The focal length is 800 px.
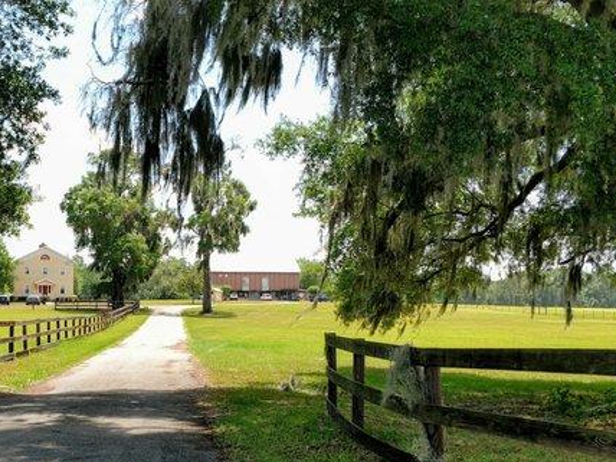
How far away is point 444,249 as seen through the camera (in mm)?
15898

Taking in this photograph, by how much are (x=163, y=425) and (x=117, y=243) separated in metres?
61.3

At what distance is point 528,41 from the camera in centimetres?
887

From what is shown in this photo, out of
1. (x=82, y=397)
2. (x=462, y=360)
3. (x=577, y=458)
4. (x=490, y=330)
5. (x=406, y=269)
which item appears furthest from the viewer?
(x=490, y=330)

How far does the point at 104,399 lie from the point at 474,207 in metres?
7.32

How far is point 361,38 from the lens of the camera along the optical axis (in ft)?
33.3

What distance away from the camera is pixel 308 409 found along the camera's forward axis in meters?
11.7

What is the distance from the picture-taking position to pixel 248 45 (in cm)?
1125

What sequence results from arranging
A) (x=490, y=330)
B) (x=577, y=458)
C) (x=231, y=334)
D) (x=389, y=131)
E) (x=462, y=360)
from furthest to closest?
(x=490, y=330), (x=231, y=334), (x=389, y=131), (x=577, y=458), (x=462, y=360)

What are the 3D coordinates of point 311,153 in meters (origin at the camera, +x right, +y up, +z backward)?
(0.08, 1.74, -17.92)

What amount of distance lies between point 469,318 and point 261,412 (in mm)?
69579

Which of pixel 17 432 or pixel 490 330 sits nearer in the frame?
pixel 17 432

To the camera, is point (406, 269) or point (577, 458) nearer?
point (577, 458)

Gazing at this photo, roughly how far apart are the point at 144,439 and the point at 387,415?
12.5 feet

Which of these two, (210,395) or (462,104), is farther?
(210,395)

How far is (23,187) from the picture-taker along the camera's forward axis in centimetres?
1836

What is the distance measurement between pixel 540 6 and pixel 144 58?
6206 millimetres

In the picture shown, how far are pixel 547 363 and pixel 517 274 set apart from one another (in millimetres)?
12210

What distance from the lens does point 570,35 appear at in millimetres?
8961

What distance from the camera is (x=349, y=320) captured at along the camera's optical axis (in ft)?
59.6

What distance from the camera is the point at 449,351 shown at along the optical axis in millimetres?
6219

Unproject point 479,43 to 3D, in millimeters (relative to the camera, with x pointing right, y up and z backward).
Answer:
(1906, 2073, -8883)

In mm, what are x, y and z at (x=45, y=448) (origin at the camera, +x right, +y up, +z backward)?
(-2612, -2162, -7973)
